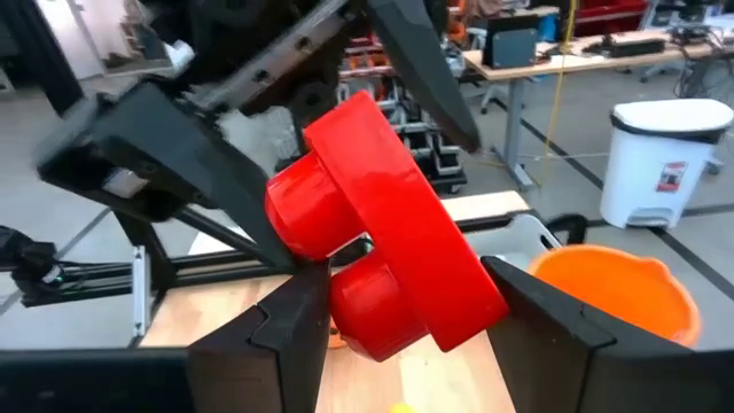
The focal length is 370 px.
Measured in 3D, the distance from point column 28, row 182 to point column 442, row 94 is 4.6 metres.
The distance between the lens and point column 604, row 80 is 4.1 metres.
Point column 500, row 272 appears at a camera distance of 0.1 metres.
